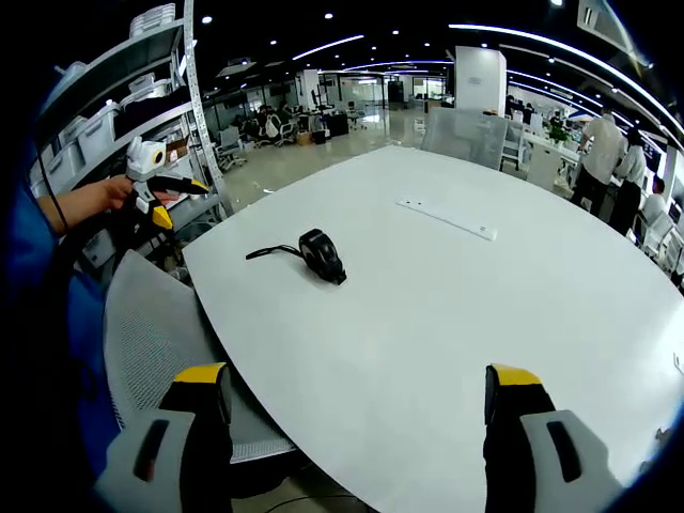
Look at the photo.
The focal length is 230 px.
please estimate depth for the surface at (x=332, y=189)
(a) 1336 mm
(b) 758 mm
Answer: b
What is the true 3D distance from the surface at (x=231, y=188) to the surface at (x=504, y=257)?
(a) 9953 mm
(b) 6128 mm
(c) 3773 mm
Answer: c
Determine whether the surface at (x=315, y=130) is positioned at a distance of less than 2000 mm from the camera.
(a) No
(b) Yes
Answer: a
